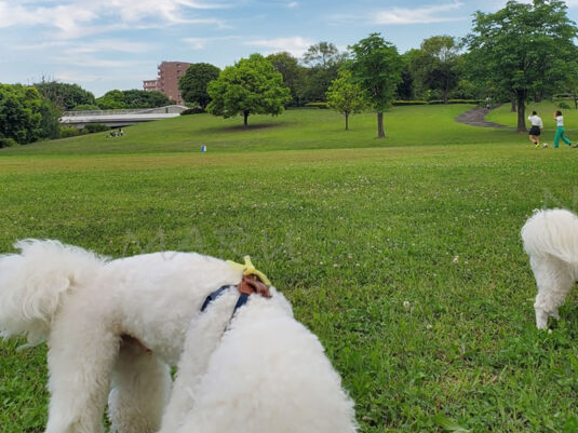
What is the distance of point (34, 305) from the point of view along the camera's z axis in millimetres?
3054

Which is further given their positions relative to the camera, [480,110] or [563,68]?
[480,110]

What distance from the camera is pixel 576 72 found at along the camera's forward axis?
144ft

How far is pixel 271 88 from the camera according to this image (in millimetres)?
62248

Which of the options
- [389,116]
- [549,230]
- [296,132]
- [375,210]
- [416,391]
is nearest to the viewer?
[416,391]

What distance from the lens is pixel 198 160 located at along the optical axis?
80.5 feet

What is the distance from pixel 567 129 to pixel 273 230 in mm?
46820

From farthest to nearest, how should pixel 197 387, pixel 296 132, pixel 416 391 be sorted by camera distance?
1. pixel 296 132
2. pixel 416 391
3. pixel 197 387

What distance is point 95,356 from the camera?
3.02 m

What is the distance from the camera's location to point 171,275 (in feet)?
9.38

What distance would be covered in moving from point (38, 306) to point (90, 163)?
73.4ft

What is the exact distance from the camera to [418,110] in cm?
7122

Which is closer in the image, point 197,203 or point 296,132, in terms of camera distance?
point 197,203

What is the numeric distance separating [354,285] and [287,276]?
0.78 metres

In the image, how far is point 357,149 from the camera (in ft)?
108

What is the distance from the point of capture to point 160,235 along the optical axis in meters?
8.26

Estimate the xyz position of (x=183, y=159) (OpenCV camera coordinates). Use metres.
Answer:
(-4.88, -2.75, 25.57)

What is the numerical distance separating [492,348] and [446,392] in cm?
76

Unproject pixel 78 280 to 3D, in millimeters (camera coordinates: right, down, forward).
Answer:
(-1163, 338, 3164)

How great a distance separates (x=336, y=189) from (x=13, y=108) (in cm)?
5684

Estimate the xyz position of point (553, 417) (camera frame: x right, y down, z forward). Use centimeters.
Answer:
(155, 116, 325)

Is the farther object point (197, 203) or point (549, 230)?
point (197, 203)

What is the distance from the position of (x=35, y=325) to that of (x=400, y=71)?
4901 cm
